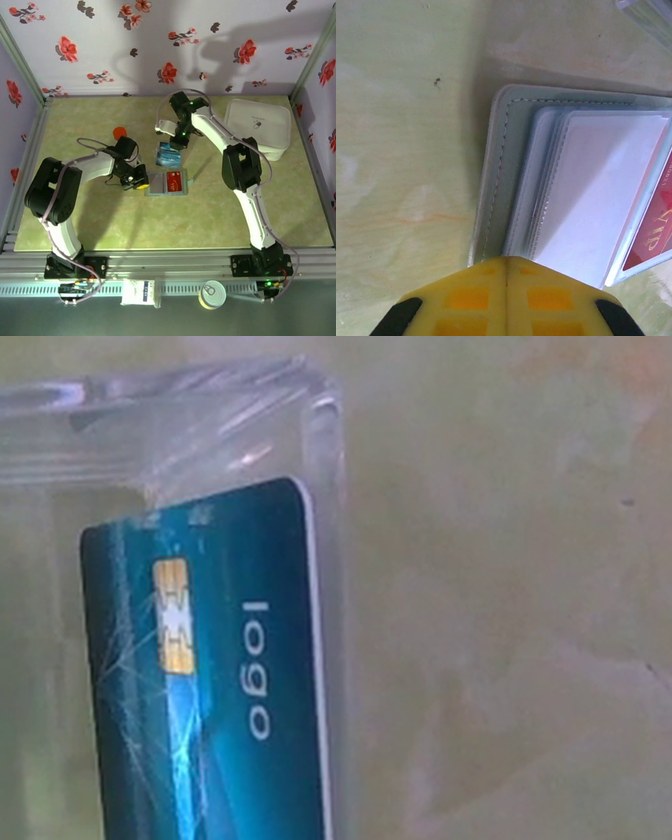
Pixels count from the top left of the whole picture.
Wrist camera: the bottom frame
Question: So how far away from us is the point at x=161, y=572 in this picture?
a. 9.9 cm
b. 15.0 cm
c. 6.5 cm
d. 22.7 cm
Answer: a.

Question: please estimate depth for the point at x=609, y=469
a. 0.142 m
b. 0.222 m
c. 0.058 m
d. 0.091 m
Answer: a.

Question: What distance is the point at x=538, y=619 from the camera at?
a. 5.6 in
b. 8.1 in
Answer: a.

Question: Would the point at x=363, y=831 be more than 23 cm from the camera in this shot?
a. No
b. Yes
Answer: a.

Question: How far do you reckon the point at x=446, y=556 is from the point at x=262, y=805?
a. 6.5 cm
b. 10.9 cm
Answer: a.

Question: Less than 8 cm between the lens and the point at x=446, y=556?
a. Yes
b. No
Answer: b.

